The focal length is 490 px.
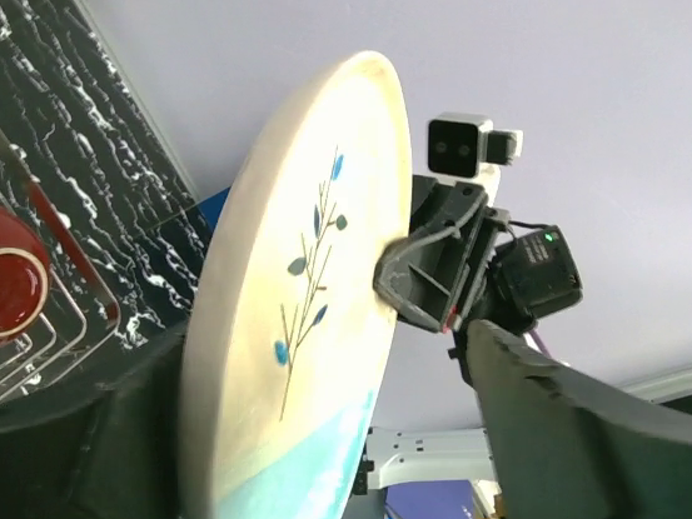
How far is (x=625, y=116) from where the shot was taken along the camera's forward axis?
27.89 inches

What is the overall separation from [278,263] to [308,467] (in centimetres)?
10.5

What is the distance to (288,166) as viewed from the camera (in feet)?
0.365

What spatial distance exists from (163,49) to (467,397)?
81.2cm

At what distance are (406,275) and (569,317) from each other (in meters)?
0.664

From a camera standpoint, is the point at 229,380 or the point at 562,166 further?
the point at 562,166

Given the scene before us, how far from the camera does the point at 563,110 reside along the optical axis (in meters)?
0.720

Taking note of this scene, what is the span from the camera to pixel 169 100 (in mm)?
813

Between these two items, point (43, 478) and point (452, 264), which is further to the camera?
point (452, 264)

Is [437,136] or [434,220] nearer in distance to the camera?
[434,220]

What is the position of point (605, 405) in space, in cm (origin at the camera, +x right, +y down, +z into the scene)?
(4.3, 2.4, 8.0)

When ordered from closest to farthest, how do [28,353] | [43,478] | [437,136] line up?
[43,478] → [437,136] → [28,353]

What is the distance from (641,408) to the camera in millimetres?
80

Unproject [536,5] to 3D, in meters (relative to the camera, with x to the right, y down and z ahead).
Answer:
(0.267, -0.356, 0.677)

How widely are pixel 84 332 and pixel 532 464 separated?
1.622ft

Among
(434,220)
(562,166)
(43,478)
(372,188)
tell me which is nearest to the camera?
(43,478)

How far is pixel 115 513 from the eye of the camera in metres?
0.080

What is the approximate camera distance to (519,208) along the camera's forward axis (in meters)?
0.782

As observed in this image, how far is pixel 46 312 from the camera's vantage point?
0.462m

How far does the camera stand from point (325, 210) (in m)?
0.170

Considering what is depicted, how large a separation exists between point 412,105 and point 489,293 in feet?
1.447

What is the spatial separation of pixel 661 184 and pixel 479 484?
0.888 metres

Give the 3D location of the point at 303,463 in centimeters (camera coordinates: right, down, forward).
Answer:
(-1.7, 8.1, 19.3)
